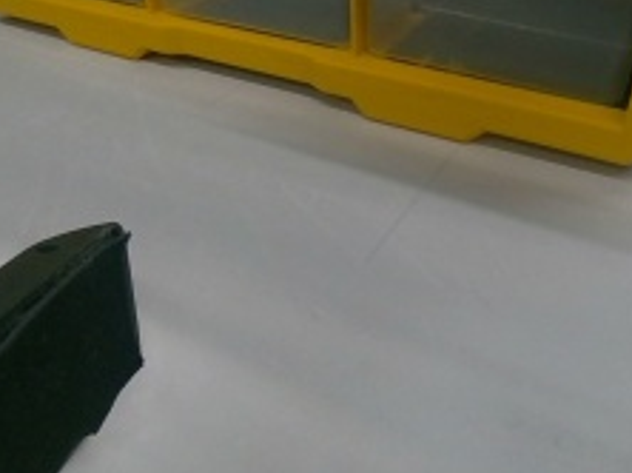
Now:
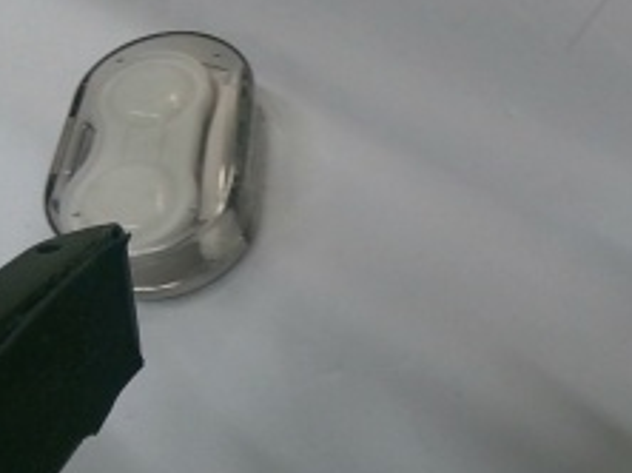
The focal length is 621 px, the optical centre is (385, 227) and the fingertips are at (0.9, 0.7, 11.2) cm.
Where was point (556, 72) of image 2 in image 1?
[358, 279]
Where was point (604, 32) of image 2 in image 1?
[399, 245]
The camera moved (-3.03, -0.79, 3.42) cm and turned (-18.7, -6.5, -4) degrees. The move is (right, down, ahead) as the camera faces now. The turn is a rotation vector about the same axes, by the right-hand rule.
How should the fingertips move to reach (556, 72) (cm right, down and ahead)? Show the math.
In image 1: (358, 279)
Lens distortion: small
Without the rotation = (358, 279) rotated by (18.7, 6.5, 4) degrees = (433, 73)
Shift in x = 433 - 556 = -123 px
Pixels from centre = 433 - 385 = 48 px
Depth = (focal length * move right - pixels from centre * move ahead) / shift = (621 * (-3.03) - 48 * 3.42) / (-123) = (-1881.63 - 164.16) / (-123) = -2045.79 / (-123) = 16.6 cm
Right of the camera = (x - centre x) * depth / focal length = (556 - 385) * 16.6 / 621 = 4.6 cm
Down from the camera = (y - centre y) * depth / focal length = (72 - 227) * 16.6 / 621 = -4.1 cm
Offset = (right, down, depth) - fingertips = (4.6, -4.1, 16.6) - (0.9, 0.7, 11.2) = (3.7, -4.8, 5.4) cm
Is that point where the fingertips would close? no
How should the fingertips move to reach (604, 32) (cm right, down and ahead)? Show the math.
In image 1: (399, 245)
Lens distortion: small
Without the rotation = (399, 245) rotated by (18.7, 6.5, 4) degrees = (479, 39)
Shift in x = 479 - 604 = -125 px
Pixels from centre = 479 - 385 = 94 px
Depth = (focal length * move right - pixels from centre * move ahead) / shift = (621 * (-3.03) - 94 * 3.42) / (-125) = (-1881.63 - 321.48) / (-125) = -2203.11 / (-125) = 17.6 cm
Right of the camera = (x - centre x) * depth / focal length = (604 - 385) * 17.6 / 621 = 6.2 cm
Down from the camera = (y - centre y) * depth / focal length = (32 - 227) * 17.6 / 621 = -5.5 cm
Offset = (right, down, depth) - fingertips = (6.2, -5.5, 17.6) - (0.9, 0.7, 11.2) = (5.3, -6.2, 6.4) cm
Is that point where the fingertips would close? no
